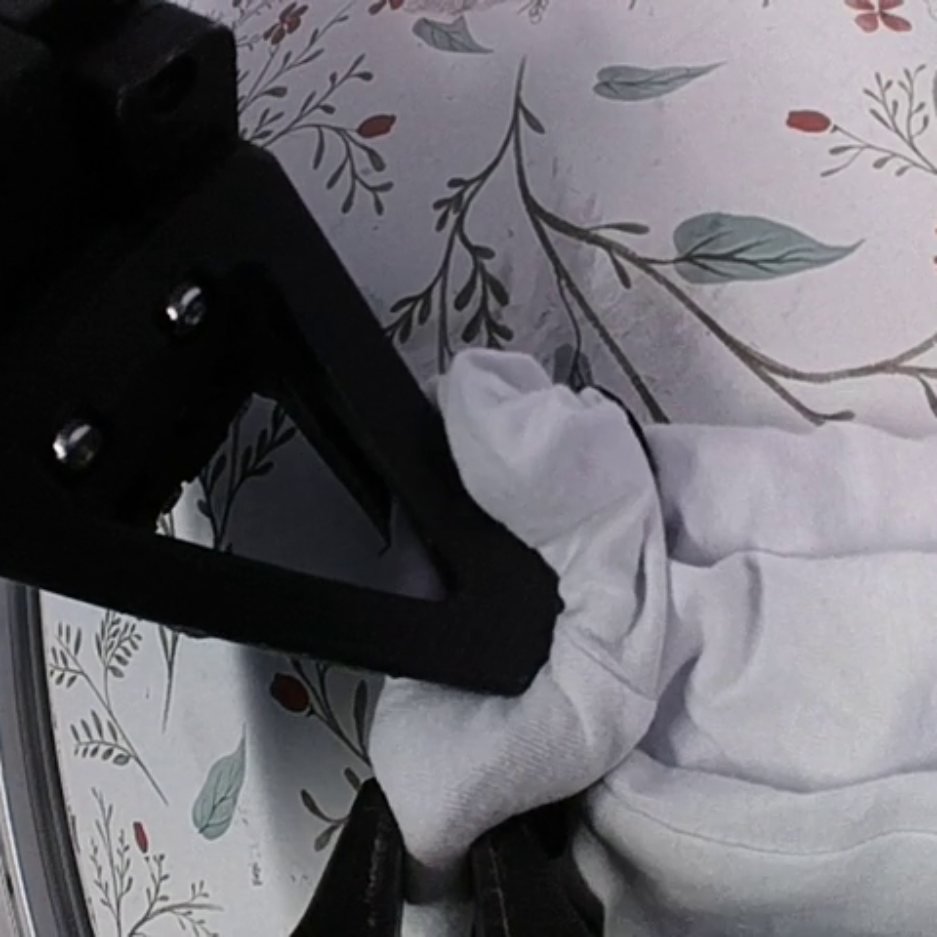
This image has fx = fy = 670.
(1) If the photo were rotated 360 degrees, which side would the flowered table cloth at (733,209) end up on, left or right?
Solution: right
(2) Should someone behind the camera, looking the same way, grab the flowered table cloth at (733,209) with their left or right hand to avoid reaching across their body?
Solution: right
